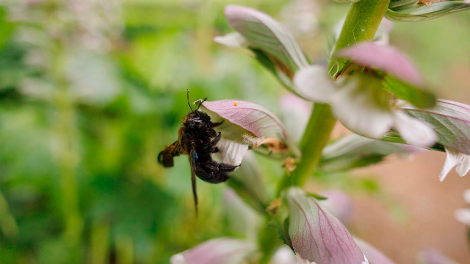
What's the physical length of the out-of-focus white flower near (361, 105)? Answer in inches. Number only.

1.6

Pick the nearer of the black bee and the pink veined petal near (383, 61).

pink veined petal

